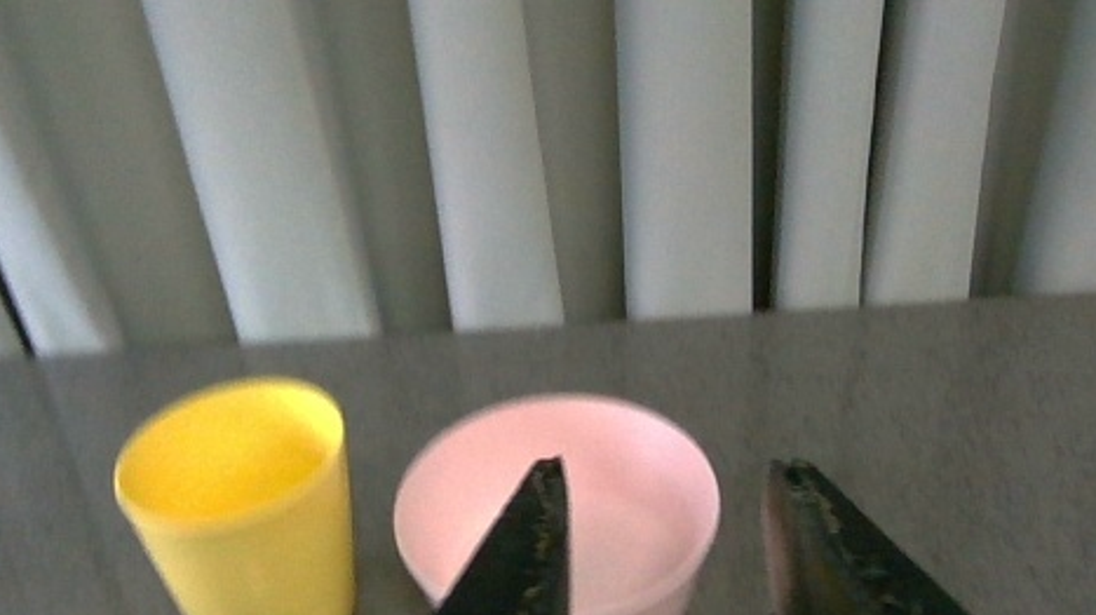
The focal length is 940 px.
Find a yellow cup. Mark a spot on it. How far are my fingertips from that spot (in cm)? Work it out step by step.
Where the fingertips would meet: at (630, 481), depth ≈ 10.0 cm
Yellow cup: at (240, 517), depth ≈ 29.8 cm
Forward = object depth − fingertip depth = 29.8 − 10.0 = 19.8 cm
Right of the fingertips ≈ -10.9 cm
Down from the fingertips ≈ 5.6 cm
Distance = √(forward² + right² + down²) = √(19.8² + (-10.9)² + 5.6²) = 23.3 cm
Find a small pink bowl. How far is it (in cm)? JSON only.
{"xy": [632, 524], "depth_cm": 39.5}
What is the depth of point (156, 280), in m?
0.571
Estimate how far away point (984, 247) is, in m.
0.572
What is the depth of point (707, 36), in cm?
47.1
